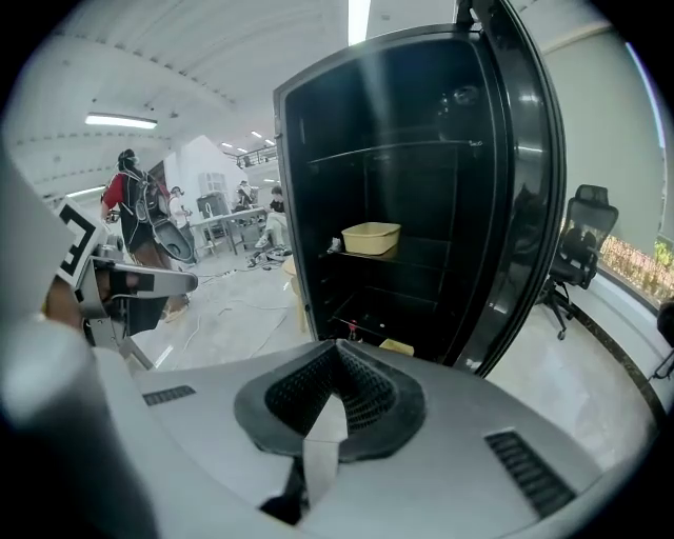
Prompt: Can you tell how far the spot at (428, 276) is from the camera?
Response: 0.472 m, roughly.

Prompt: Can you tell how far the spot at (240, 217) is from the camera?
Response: 2.517 m, roughly.

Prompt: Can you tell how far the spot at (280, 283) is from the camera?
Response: 1.607 m, roughly.

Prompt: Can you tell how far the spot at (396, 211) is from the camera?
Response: 0.443 m, roughly.

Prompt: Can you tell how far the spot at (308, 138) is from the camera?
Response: 0.268 m, roughly.

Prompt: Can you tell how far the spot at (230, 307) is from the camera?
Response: 1.260 m, roughly.

